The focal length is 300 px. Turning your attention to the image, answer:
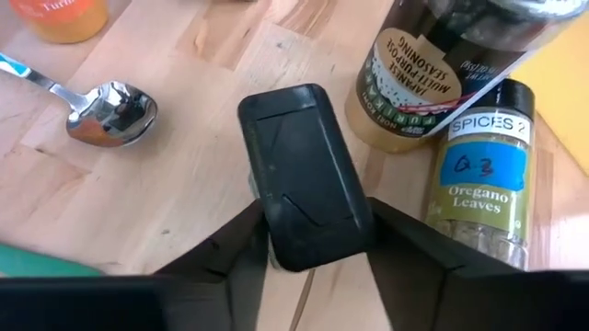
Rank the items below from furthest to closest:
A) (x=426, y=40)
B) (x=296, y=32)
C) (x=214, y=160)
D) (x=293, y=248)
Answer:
(x=296, y=32) > (x=214, y=160) > (x=426, y=40) > (x=293, y=248)

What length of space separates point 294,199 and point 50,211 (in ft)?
0.476

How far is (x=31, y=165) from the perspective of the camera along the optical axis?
0.162 metres

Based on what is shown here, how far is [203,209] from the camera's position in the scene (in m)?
0.164

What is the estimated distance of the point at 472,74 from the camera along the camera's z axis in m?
0.113

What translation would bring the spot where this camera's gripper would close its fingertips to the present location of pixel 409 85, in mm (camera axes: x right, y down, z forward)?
(39, -52, 20)

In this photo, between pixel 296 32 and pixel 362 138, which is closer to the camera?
pixel 362 138

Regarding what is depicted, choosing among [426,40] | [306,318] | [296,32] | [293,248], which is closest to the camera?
[293,248]

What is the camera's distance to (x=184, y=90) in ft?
0.612

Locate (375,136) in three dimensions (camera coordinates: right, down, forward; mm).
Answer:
(47, -16, 174)

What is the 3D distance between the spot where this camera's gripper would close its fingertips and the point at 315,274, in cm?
6.3

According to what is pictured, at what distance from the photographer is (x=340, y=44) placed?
212mm

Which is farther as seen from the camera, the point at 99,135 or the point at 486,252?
the point at 99,135

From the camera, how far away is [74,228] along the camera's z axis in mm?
153

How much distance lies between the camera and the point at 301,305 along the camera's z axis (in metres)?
0.152

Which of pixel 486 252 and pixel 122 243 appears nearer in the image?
pixel 486 252

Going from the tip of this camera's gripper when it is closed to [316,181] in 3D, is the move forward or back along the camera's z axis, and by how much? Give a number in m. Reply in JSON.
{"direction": "back", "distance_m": 0.021}

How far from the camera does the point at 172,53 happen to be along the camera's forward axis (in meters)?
0.195

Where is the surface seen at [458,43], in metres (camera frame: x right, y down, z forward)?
(0.057, -0.042, 0.104)

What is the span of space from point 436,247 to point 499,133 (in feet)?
0.361

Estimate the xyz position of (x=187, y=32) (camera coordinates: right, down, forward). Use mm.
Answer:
(-72, -89, 201)

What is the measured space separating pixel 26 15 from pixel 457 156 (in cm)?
24.6

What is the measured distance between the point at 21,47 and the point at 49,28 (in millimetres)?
28

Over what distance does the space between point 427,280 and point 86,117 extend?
0.175 m

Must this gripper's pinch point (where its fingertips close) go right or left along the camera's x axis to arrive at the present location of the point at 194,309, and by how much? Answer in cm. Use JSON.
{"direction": "left", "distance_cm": 2.5}

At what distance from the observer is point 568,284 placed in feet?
0.117

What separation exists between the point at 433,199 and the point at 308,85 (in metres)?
0.099
